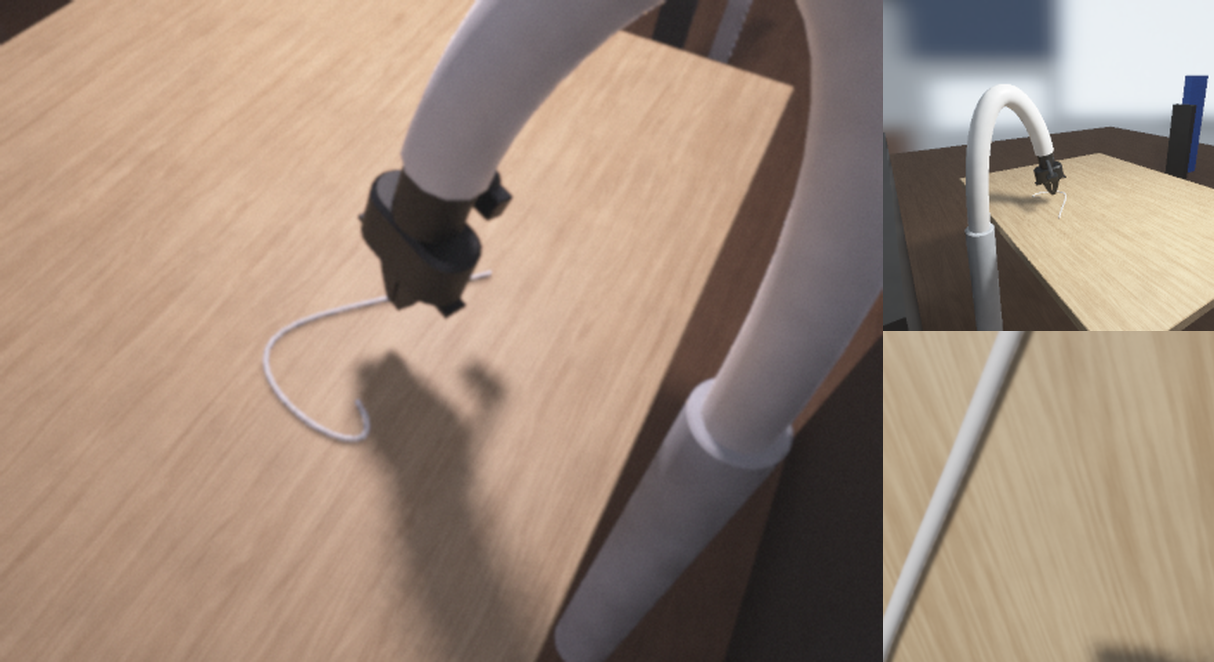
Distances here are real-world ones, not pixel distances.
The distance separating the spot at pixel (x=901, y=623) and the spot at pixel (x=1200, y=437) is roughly 10.3 centimetres.
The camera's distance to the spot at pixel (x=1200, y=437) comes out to 12.6 centimetres.
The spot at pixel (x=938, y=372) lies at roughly 13.2 centimetres from the camera.
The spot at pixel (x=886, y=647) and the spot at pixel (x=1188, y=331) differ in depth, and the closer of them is the spot at pixel (x=1188, y=331).
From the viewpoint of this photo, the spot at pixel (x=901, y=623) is 16.1 centimetres away.
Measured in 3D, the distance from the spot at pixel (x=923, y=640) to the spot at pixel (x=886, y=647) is 1.1 centimetres.
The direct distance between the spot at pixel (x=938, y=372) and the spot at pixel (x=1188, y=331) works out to 6.1 centimetres.
